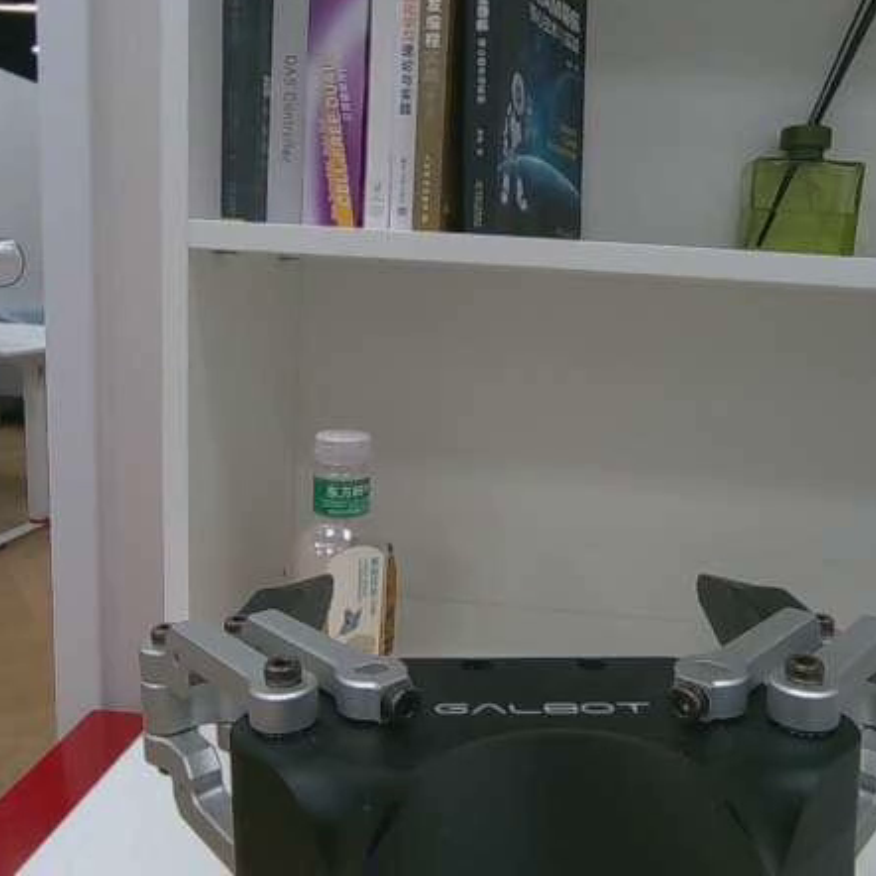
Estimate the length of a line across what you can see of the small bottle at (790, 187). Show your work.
Real span ≈ 9.0 cm
Opposite edges: (747, 182), (861, 196)
Apparent span = sqrt((861 - 747)^2 + (196 - 182)^2) = 115 px
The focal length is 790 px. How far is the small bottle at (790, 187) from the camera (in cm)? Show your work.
Depth = focal length * real span / apparent span = 790 * 9.0 / 115 = 61.8 cm
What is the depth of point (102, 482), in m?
0.77
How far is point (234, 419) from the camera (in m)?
0.58
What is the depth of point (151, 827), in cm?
42.5
